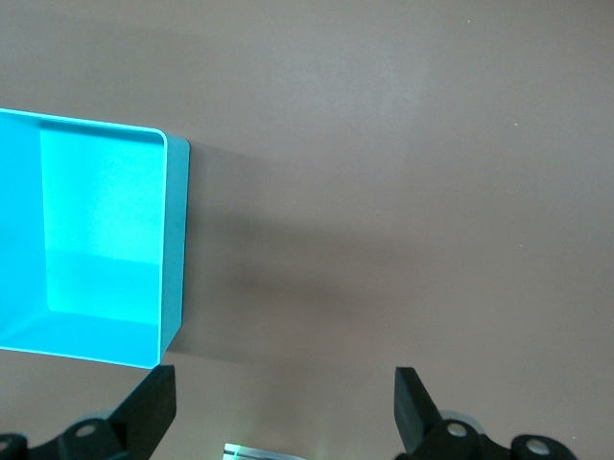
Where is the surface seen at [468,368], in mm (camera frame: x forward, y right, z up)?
(600, 257, -218)

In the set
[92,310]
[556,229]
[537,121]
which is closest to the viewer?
[537,121]

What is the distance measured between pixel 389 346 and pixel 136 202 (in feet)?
1.484

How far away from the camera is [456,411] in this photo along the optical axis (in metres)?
0.619

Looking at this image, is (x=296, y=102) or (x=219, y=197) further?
(x=219, y=197)

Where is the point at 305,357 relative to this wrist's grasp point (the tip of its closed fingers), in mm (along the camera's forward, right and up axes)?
(444, 3, -141)

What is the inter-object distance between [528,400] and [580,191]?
13.65 inches

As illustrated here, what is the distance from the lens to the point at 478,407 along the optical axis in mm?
616

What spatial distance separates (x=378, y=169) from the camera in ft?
1.747

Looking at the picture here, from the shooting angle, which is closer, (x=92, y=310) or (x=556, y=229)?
(x=556, y=229)

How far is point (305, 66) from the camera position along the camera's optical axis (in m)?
0.505

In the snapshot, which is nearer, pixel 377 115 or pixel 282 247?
pixel 377 115

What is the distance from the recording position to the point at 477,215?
541 millimetres

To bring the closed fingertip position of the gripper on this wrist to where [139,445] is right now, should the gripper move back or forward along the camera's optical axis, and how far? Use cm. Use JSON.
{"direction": "back", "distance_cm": 4.5}

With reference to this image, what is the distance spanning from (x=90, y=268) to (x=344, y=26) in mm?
524

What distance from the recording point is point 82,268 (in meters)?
0.586

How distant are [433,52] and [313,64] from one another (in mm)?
161

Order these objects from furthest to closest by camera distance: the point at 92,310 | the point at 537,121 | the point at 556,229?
the point at 92,310, the point at 556,229, the point at 537,121

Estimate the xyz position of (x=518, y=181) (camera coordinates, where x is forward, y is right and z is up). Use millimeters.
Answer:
(528, 298, 75)

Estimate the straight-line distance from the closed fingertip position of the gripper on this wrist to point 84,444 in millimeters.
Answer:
83

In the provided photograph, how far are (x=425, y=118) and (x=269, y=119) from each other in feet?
0.715

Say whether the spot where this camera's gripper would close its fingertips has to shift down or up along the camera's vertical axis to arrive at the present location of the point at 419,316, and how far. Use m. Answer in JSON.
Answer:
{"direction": "down", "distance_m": 0.067}

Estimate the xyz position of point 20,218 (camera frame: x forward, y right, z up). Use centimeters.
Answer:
(52.8, -41.5, 2.3)

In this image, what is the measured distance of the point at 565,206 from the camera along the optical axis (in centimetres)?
53.3

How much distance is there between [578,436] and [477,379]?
0.204 metres

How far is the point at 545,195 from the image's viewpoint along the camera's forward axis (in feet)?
1.741

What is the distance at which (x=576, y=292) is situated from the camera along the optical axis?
22.13 inches
